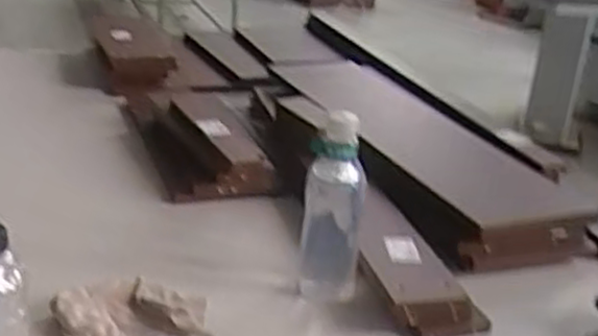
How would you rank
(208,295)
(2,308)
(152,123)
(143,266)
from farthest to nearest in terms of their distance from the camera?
1. (152,123)
2. (143,266)
3. (208,295)
4. (2,308)

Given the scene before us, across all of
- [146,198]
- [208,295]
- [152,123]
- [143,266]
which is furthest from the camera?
[152,123]

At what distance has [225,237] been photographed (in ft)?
3.865

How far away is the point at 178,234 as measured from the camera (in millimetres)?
1188

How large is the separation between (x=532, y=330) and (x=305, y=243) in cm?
32.3

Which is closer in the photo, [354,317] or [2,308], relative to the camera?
[2,308]

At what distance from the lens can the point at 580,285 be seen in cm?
109.9

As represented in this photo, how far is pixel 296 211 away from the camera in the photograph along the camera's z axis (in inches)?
49.11

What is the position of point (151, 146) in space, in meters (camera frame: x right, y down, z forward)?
(-0.275, -0.040, 1.491)

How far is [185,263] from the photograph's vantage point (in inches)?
44.40

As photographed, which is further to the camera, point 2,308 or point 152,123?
point 152,123

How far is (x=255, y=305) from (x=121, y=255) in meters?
0.269

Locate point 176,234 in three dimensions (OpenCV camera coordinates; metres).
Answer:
(-0.183, 0.099, 1.190)

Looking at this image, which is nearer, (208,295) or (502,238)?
(208,295)

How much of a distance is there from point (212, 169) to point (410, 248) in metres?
0.372

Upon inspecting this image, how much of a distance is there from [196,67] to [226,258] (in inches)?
40.71

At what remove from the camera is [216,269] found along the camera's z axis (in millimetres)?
1113

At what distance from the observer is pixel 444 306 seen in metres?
0.982

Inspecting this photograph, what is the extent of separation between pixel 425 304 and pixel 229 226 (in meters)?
0.354

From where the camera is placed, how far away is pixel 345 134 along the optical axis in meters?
0.999

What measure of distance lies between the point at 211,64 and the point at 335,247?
41.03 inches

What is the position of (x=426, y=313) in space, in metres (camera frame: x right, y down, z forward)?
(0.159, 0.182, 0.993)

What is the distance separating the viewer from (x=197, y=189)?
126.3cm
